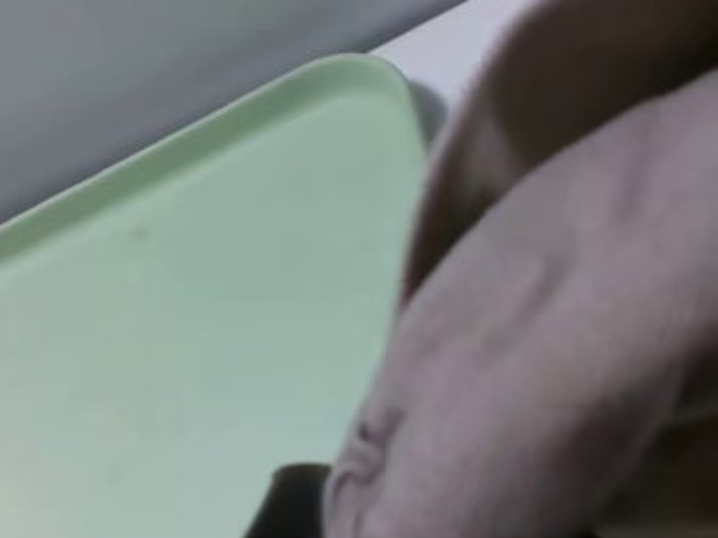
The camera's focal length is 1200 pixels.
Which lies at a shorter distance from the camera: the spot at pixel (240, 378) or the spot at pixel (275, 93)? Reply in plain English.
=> Pretty sure it's the spot at pixel (240, 378).
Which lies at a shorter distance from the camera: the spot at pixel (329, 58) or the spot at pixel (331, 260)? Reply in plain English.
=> Pretty sure it's the spot at pixel (331, 260).
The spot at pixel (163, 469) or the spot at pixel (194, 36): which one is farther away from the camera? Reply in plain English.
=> Looks like the spot at pixel (194, 36).
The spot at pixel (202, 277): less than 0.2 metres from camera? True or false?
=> false
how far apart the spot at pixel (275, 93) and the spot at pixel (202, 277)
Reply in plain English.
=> Straight line: 0.064 metres.
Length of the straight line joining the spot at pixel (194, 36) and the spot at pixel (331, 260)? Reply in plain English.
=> 0.092 metres
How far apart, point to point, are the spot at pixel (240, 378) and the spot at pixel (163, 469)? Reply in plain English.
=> Just about 0.029 metres.
